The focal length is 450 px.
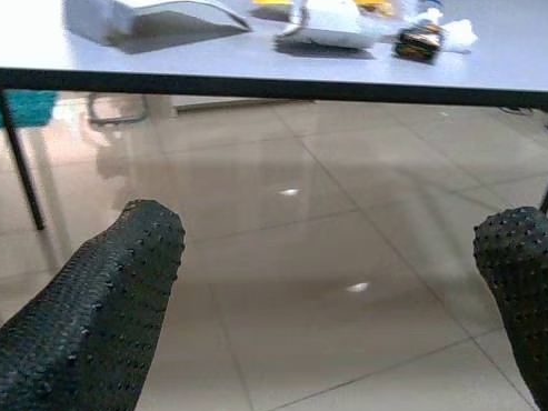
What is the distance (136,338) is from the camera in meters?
0.08

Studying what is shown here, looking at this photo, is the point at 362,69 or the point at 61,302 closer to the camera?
the point at 61,302

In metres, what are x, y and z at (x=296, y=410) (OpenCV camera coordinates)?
(0.043, 0.393, 0.873)

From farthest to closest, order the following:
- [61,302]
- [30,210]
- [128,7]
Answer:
[30,210]
[128,7]
[61,302]

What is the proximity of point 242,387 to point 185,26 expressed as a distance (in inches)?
26.84

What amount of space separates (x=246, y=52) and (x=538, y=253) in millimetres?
474

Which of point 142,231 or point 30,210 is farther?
point 30,210

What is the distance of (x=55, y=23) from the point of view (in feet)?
1.82

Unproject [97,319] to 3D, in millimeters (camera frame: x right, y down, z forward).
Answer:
(-25, 16, 66)

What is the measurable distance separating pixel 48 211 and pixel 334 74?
1.13m

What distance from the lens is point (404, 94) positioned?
0.47 meters

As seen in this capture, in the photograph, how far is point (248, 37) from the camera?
0.55 m

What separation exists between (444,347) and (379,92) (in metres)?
0.73

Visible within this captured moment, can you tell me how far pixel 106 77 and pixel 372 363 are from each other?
77.7 centimetres

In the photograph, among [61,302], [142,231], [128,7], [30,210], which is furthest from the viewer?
[30,210]

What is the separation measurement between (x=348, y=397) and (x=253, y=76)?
694 mm

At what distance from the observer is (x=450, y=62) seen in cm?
52.6

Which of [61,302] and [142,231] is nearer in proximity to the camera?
[61,302]

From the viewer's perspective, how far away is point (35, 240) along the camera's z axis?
4.043ft

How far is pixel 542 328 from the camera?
0.08 meters

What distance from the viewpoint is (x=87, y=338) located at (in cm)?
6.3

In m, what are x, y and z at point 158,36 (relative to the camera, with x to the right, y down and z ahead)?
(-0.137, -0.201, 0.535)

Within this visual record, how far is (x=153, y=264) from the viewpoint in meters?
0.09
